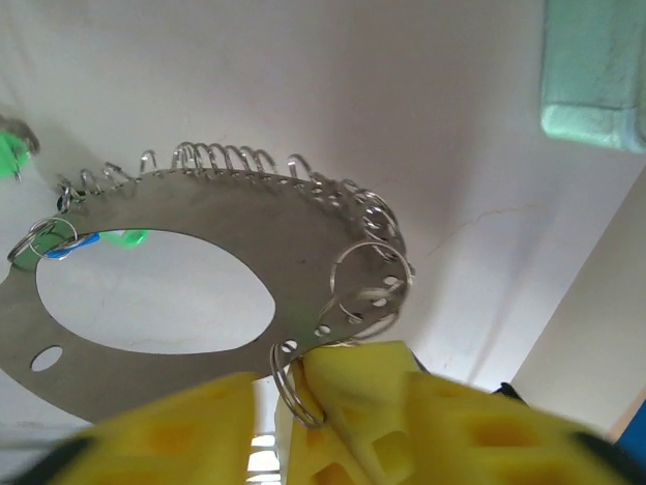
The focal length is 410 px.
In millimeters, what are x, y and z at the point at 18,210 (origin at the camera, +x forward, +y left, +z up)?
(223, 168, 17)

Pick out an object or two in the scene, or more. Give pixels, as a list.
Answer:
- keyring (199,204)

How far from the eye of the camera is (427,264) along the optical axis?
41.3cm

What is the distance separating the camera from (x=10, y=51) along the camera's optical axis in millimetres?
197

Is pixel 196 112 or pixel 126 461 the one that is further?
pixel 196 112

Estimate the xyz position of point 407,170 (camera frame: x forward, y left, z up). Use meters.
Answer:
(0.353, -0.073, 0.062)

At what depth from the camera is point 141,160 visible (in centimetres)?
24.4

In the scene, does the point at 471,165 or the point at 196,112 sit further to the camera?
the point at 471,165

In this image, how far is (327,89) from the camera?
288 mm

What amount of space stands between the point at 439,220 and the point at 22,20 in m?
0.340

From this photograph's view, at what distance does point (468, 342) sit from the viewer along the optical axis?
509 millimetres

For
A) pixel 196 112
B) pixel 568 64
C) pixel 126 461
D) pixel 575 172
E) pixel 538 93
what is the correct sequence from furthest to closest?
pixel 575 172, pixel 538 93, pixel 568 64, pixel 196 112, pixel 126 461

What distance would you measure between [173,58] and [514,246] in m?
0.413

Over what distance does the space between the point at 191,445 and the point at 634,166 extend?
0.678 meters

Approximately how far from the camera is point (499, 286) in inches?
19.56

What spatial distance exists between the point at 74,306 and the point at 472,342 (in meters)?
0.440

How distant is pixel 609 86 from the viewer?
342 mm

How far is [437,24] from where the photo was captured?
31.2 centimetres
